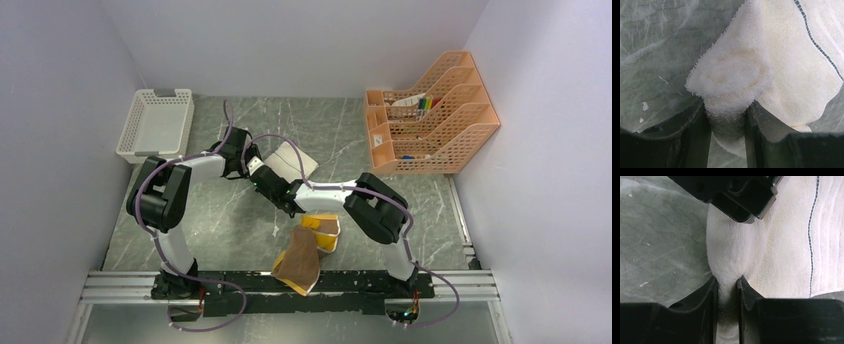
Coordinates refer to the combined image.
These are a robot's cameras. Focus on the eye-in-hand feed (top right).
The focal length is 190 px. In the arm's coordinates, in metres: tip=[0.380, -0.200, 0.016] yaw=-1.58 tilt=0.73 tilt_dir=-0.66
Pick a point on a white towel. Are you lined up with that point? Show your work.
White towel: pixel (797, 43)
Where the gripper would land if it went straight down: (721, 88)
Gap right in the picture ≈ 0.062 m
Gap up in the picture ≈ 0.036 m
Picture right, in the arm's axes = (cos(yaw), sin(yaw)) = (cos(-1.58), sin(-1.58)) = (-0.009, -1.000)
Picture up, in the arm's axes = (-sin(yaw), cos(yaw)) = (1.000, -0.009)
Move = gap right · picture right + gap up · picture up = 0.062 · (-0.009, -1.000) + 0.036 · (1.000, -0.009) = (0.035, -0.062) m
New position = tip + move = (0.380, -0.200) + (0.035, -0.062) = (0.415, -0.262) m
Distance to move = √(0.035² + (-0.062)²) = 0.071 m
Lined up (within 0.02 m)? 0.071 ≥ 0.02, so no
